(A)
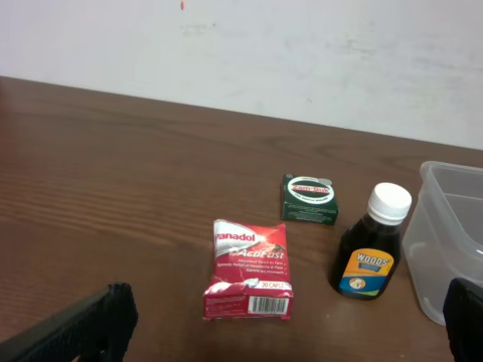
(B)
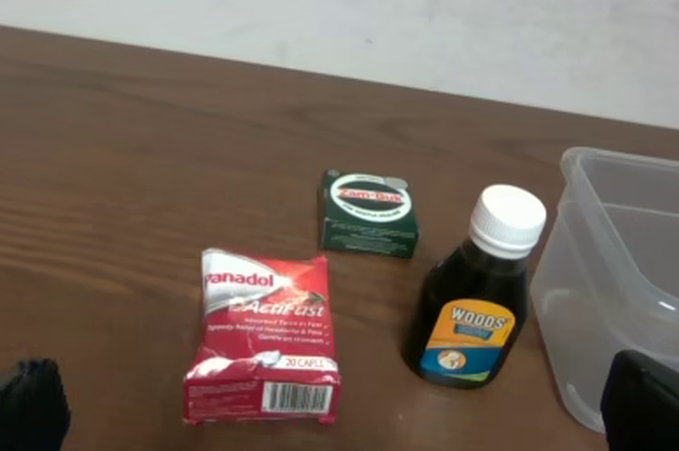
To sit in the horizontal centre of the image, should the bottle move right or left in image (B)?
Left.

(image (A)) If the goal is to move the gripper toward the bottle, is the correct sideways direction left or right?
Right.

